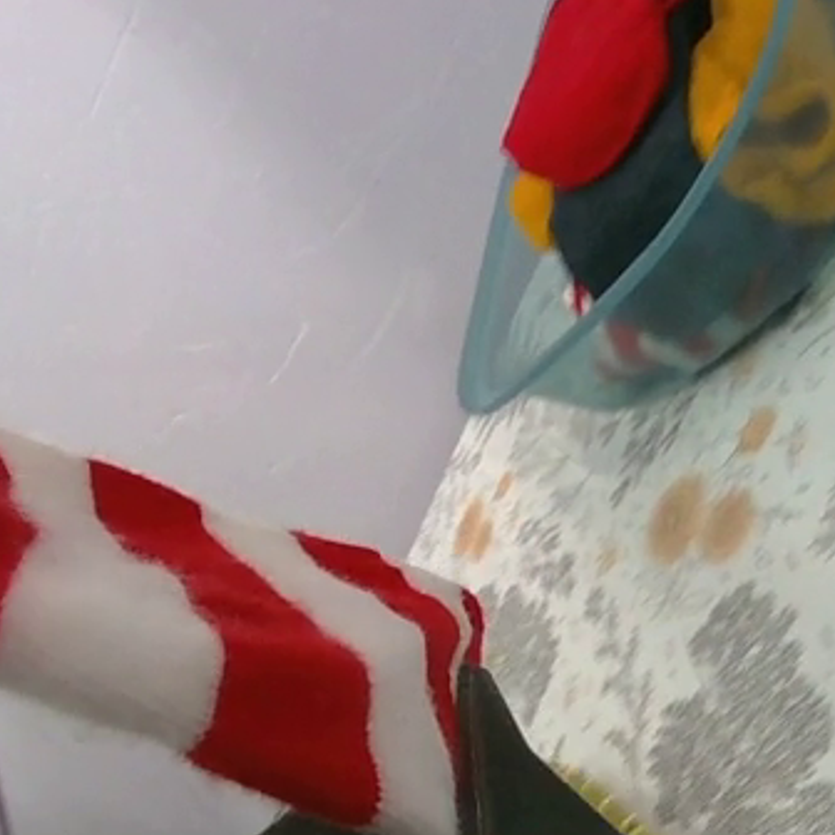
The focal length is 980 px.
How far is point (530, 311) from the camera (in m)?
0.504
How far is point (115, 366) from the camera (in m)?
0.752
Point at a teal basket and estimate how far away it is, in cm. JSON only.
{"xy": [784, 192], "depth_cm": 32.2}
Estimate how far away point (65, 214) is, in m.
0.704
